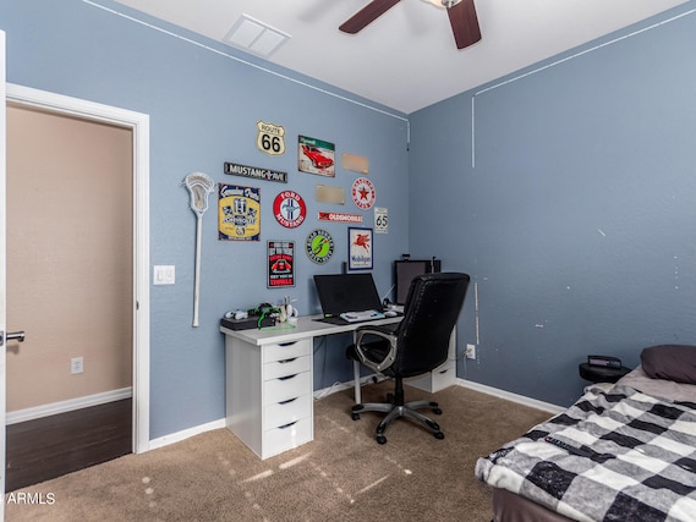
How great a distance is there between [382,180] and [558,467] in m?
2.93

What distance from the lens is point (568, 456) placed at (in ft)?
3.72

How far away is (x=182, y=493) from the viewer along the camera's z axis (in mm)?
1859

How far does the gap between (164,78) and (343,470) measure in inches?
102

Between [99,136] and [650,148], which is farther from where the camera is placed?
[99,136]

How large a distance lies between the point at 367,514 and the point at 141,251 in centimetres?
191

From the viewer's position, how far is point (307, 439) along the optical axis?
7.66 ft

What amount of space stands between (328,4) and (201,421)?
2.77 m

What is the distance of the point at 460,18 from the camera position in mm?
1780

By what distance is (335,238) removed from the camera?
10.6 feet

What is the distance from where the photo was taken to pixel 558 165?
2.69 meters

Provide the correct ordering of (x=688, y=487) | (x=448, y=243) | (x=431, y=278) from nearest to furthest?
1. (x=688, y=487)
2. (x=431, y=278)
3. (x=448, y=243)

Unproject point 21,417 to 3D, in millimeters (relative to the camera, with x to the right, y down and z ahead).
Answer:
(-2348, 1127, 2710)

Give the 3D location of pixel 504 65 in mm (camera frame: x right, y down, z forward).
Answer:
(1244, -1552, 2838)

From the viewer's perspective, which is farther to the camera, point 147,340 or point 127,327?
point 127,327

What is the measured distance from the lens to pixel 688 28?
2113 mm

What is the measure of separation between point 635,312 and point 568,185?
988 millimetres

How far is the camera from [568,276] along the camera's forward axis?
2639 mm

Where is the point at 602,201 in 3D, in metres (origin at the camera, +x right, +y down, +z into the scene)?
(1.77, -0.42, 2.47)

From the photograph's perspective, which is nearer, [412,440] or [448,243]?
[412,440]

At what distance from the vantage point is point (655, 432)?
4.33ft

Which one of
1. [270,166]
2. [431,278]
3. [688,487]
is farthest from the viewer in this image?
[270,166]

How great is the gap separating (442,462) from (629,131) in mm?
2424
